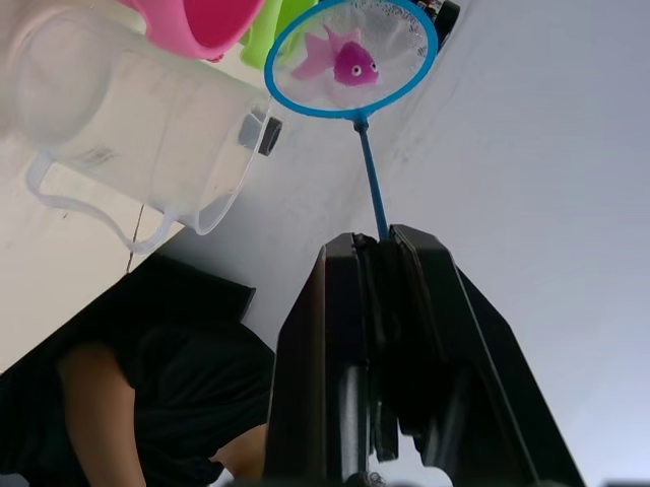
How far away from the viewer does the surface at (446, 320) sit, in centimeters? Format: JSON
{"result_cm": 6.1}
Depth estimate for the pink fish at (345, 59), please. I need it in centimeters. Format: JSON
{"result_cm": 18.0}
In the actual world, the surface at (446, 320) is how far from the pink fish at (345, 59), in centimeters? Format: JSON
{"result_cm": 15.2}
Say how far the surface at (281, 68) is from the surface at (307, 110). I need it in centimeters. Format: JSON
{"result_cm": 2.2}
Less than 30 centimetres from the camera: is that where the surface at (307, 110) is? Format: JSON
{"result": true}
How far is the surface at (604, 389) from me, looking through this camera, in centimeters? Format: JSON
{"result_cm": 81.0}
